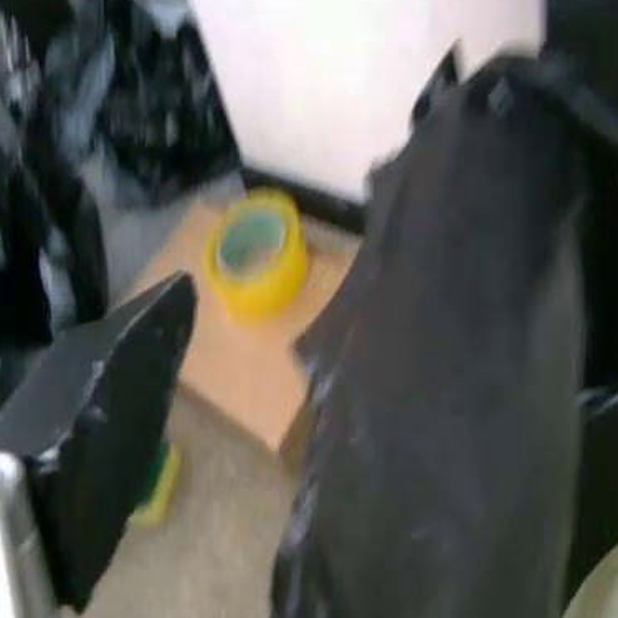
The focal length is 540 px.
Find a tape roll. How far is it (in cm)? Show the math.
Location: (271, 266)
Opposite edges: (205, 272), (303, 240)
Size in pixels = sqrt((303 - 205)**2 + (272 - 240)**2) = 103 px
True size ~ 11.7 cm
Depth = focal length * true size / size in pixels = 540 * 11.7 / 103 = 61.3 cm
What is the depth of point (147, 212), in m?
0.860
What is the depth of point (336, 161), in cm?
67.7
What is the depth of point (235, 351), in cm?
60.1
